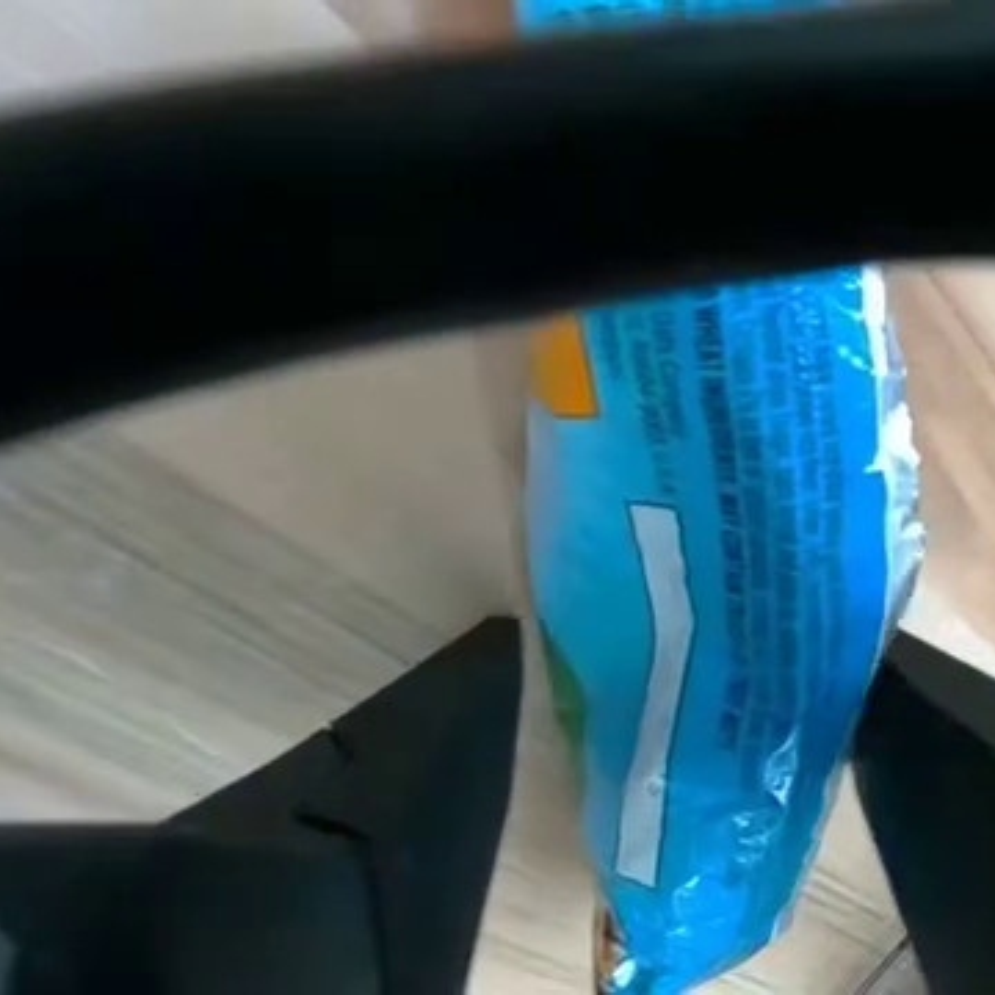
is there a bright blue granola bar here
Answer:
Yes
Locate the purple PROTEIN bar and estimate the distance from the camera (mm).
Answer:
Not visible
